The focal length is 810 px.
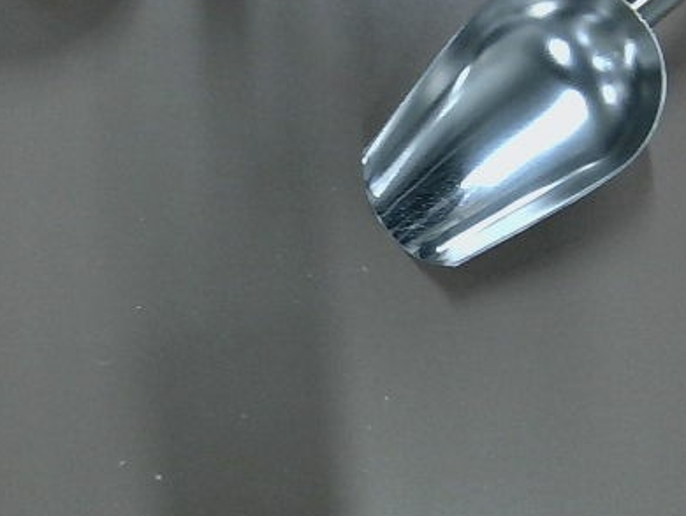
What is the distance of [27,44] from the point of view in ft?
1.40

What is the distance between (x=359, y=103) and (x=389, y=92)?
0.62 inches

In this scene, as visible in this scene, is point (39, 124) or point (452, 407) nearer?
point (452, 407)

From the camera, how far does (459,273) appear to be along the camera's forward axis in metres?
0.39

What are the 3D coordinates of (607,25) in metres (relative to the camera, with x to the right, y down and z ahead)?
(0.118, -0.103, 0.356)

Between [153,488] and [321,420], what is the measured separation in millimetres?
88

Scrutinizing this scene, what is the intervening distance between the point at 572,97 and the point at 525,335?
113 millimetres

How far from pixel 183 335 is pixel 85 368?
0.172 ft

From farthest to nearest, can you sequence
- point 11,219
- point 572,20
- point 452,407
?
point 11,219
point 452,407
point 572,20

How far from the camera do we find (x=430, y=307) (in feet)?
1.29

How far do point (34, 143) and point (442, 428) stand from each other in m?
0.25

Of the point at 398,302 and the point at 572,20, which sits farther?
the point at 398,302

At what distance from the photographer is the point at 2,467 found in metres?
0.41

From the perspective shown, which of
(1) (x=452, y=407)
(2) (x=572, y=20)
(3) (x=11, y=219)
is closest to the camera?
(2) (x=572, y=20)

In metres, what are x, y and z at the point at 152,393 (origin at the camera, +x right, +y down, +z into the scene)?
(-0.094, 0.066, 0.405)

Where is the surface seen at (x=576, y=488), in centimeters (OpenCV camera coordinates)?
(10.8, 10.7, 37.9)

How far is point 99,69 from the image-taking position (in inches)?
16.60

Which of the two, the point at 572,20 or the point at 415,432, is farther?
the point at 415,432

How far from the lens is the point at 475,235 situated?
1.213 ft

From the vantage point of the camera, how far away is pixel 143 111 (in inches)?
16.43

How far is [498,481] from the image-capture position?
38.3 centimetres

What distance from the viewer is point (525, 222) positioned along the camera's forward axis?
363 mm

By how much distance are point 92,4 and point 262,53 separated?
9.6 cm
